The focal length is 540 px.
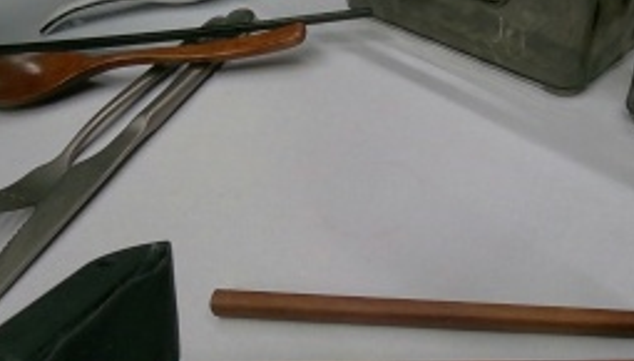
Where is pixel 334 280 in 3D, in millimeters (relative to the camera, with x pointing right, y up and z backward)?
(6, -32, -174)

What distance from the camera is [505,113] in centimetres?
21.8

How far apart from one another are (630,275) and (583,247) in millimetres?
16

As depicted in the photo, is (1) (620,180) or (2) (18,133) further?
(2) (18,133)

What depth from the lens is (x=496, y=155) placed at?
0.660 feet

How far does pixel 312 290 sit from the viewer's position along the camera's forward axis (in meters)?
0.173

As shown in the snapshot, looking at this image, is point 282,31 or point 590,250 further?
point 282,31

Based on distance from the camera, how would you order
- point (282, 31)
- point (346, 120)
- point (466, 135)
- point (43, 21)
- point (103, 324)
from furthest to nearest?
point (43, 21) → point (282, 31) → point (346, 120) → point (466, 135) → point (103, 324)

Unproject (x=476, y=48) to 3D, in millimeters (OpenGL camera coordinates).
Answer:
(73, 60, -245)

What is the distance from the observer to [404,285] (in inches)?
6.57

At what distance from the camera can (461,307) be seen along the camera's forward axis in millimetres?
153

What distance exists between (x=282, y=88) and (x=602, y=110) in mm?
144

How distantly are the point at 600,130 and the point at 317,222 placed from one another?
115 mm

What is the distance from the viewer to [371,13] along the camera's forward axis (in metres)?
0.295

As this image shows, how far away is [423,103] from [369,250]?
0.276ft

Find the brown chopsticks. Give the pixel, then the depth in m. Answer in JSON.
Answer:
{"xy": [451, 317], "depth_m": 0.151}

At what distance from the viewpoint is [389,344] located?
15.3 centimetres

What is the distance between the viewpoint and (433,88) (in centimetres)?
24.2
